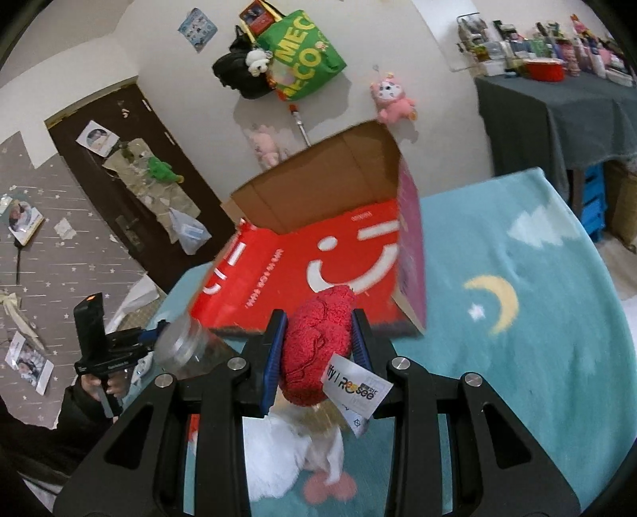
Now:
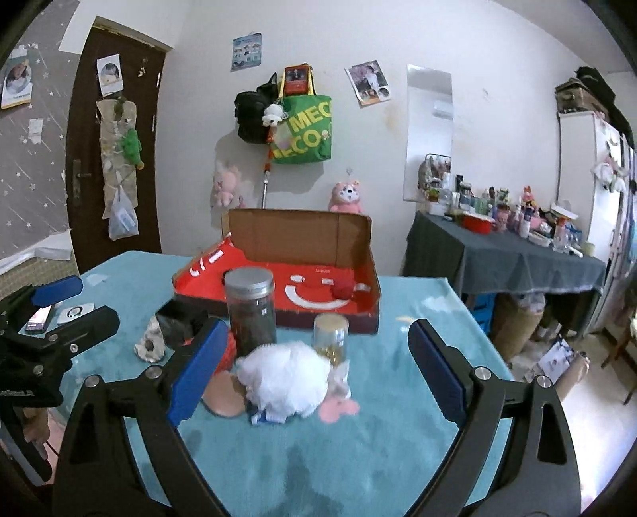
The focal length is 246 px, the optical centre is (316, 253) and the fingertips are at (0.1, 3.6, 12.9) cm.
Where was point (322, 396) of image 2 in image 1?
[291, 481]
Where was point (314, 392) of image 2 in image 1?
[276, 478]
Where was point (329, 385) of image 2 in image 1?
[307, 464]
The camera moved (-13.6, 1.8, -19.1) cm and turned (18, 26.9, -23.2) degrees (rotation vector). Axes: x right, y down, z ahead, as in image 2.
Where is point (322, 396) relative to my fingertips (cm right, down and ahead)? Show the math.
Match in image 1: (291, 481)
Lens distortion: too large to triangulate
Estimated depth ≈ 22.0 cm
Right of the camera ≈ 0.6 cm
Down from the camera ≈ 14.6 cm
Offset = (right, down, depth) − fingertips = (0.6, 14.6, 22.0) − (0.1, 3.6, 12.9) = (0.5, 11.0, 9.1) cm
If I closed now, would that point be between the fingertips? no
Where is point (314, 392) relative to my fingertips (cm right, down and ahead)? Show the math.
Match in image 1: (276, 478)
Lens distortion: too large to triangulate
Estimated depth ≈ 20.9 cm
Right of the camera ≈ -0.2 cm
Down from the camera ≈ 13.3 cm
Offset = (right, down, depth) − fingertips = (-0.2, 13.3, 20.9) − (0.1, 3.6, 12.9) = (-0.3, 9.7, 8.0) cm
If I closed now, would that point be between the fingertips? no
